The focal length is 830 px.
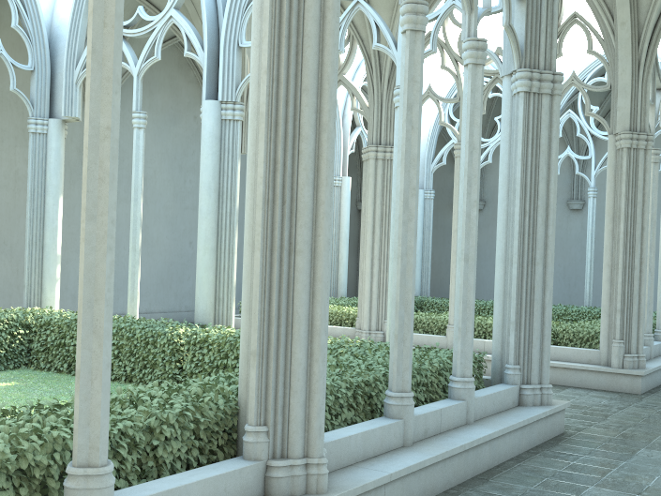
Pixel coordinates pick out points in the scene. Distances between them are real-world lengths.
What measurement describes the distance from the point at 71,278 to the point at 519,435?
14020mm

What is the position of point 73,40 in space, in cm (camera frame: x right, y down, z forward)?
(-418, -337, 1359)

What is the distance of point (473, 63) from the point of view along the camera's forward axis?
8021 mm

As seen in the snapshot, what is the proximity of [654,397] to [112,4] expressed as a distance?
35.7 feet

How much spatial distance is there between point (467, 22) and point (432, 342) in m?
7.99

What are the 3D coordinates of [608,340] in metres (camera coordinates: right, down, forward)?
(4.46, 1.49, 13.32)

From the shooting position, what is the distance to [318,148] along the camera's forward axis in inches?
215

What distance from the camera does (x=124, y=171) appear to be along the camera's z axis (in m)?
21.1

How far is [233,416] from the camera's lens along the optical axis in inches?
224

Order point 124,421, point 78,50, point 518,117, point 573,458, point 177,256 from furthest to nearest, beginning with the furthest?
point 177,256 > point 78,50 > point 518,117 > point 573,458 > point 124,421

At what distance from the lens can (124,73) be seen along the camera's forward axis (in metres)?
20.4

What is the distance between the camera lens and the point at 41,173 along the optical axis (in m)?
13.9

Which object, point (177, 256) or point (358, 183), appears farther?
point (358, 183)

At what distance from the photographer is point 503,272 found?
31.1ft

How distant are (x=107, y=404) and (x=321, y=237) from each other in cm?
185

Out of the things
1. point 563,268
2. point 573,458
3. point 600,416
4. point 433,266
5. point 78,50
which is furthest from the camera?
point 433,266

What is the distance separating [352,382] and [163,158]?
1632cm

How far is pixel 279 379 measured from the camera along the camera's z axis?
5.35 meters

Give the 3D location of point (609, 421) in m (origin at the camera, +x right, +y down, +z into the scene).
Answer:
(3.49, 2.17, 10.38)

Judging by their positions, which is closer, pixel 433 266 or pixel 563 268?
pixel 563 268

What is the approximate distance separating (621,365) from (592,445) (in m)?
4.49

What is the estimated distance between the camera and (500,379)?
31.0 ft
